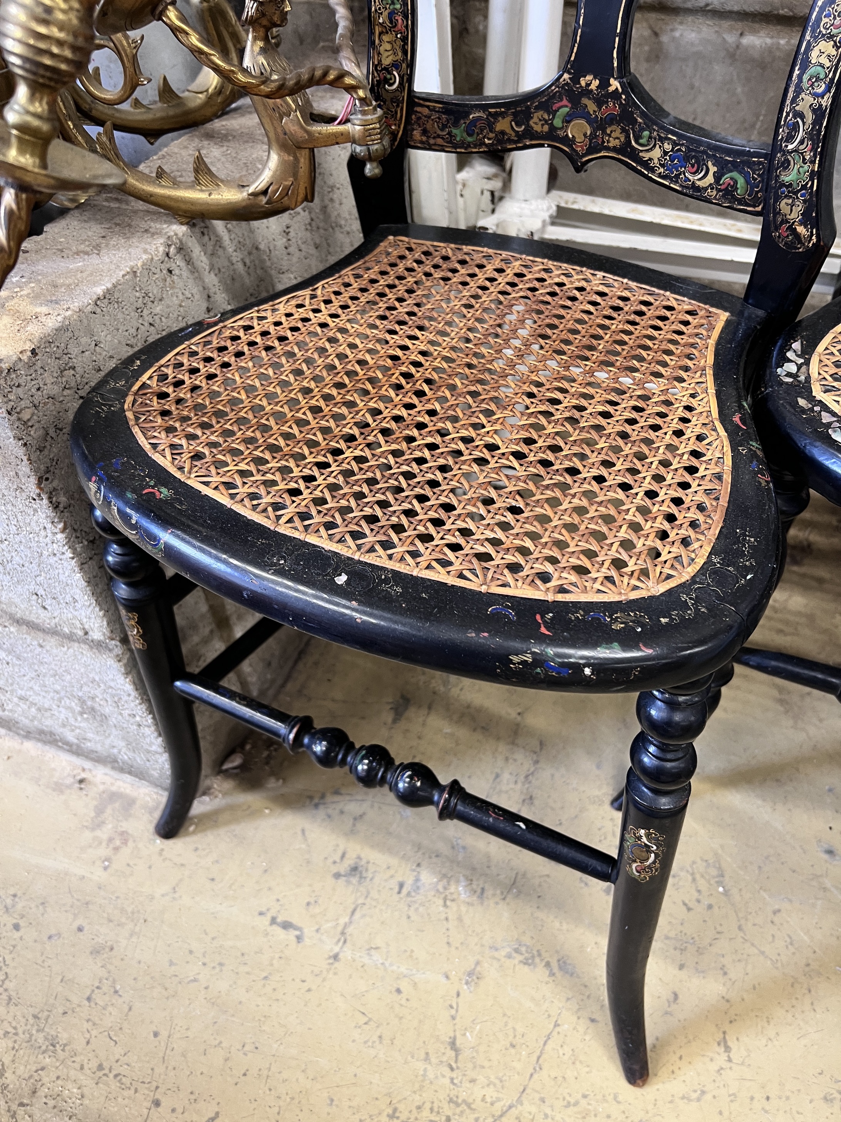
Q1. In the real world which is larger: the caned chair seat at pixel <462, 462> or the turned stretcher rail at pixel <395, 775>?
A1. The caned chair seat

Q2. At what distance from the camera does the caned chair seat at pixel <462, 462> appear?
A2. 27.1 in

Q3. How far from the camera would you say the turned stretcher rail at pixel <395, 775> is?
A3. 31.4 in

